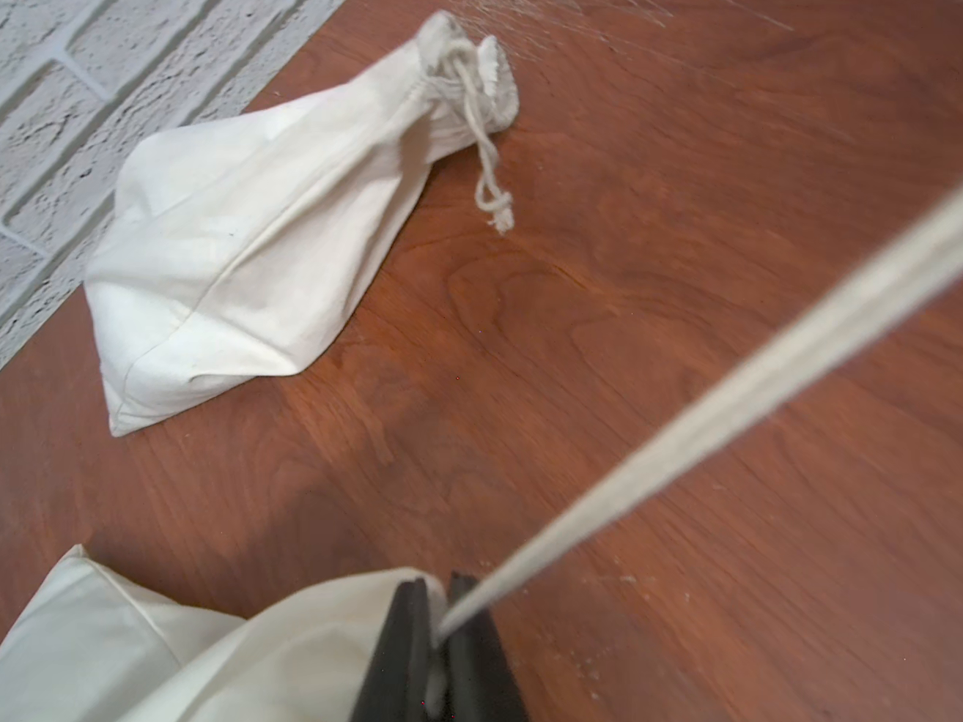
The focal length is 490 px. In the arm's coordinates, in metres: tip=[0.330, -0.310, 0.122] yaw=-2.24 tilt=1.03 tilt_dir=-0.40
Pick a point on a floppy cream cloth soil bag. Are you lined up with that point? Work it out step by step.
Floppy cream cloth soil bag: pixel (262, 206)
Where the gripper would land if it went straight down: (563, 602)
Gap right in the picture ≈ -0.101 m
Gap up in the picture ≈ 0.150 m
Picture right, in the arm's axes = (cos(yaw), sin(yaw)) = (cos(-2.24), sin(-2.24)) = (-0.620, -0.784)
Picture up, in the arm's axes = (-sin(yaw), cos(yaw)) = (0.784, -0.620)
Move = gap right × picture right + gap up × picture up = -0.101 × (-0.620, -0.784) + 0.150 × (0.784, -0.620) = (0.180, -0.014) m
Target = tip + move = (0.330, -0.310) + (0.180, -0.014) = (0.510, -0.324) m
Distance to move = √(0.180² + (-0.014)²) = 0.181 m
Lined up (within 0.02 m)? 0.181 ≥ 0.02, so no
